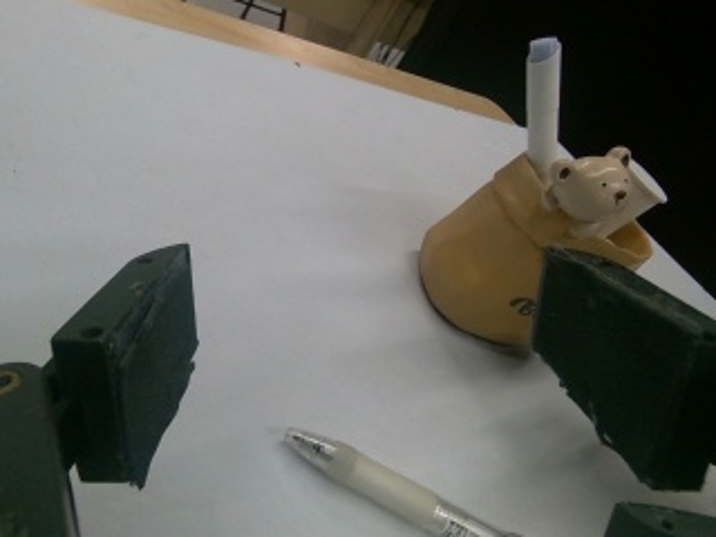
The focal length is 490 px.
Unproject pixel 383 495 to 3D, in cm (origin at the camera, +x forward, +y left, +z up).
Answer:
(15.8, -0.8, -7.3)

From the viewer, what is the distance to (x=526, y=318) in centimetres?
23.8

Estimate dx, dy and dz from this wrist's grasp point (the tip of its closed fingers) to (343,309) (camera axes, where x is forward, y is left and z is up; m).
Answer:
(0.102, 0.006, -0.011)

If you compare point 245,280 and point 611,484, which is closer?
point 245,280

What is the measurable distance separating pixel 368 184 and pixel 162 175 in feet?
0.438

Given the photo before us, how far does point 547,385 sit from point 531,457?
0.053 m

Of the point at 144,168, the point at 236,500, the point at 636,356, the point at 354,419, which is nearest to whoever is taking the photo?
the point at 636,356

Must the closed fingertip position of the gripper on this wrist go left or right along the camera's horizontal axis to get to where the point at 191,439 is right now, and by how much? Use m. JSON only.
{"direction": "left", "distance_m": 0.049}

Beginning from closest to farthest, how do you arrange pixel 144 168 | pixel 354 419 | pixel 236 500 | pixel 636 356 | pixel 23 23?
pixel 636 356
pixel 236 500
pixel 354 419
pixel 144 168
pixel 23 23

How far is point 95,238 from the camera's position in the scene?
0.169 metres

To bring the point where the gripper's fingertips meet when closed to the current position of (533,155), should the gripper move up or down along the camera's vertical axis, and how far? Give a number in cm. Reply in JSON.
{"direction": "up", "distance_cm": 5.8}

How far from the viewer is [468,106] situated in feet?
2.009

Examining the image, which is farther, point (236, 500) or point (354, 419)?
point (354, 419)

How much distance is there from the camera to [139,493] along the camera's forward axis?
4.88 inches

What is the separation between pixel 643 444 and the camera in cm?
7.8

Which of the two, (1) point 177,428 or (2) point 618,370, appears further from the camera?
(1) point 177,428

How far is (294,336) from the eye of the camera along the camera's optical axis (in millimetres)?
191

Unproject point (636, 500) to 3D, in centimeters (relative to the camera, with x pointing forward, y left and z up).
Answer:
(23.6, -12.9, -10.8)

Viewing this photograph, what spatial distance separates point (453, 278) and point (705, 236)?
1104 millimetres

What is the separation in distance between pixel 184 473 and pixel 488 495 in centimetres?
11.8

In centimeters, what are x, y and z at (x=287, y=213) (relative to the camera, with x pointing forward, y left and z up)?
(24.2, 3.6, 2.7)

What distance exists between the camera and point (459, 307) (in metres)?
0.240

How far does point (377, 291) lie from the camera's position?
0.238 m

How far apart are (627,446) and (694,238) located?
124.0 cm

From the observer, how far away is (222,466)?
0.141 m

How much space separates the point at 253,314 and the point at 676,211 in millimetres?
1210

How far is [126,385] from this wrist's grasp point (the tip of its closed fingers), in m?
0.059
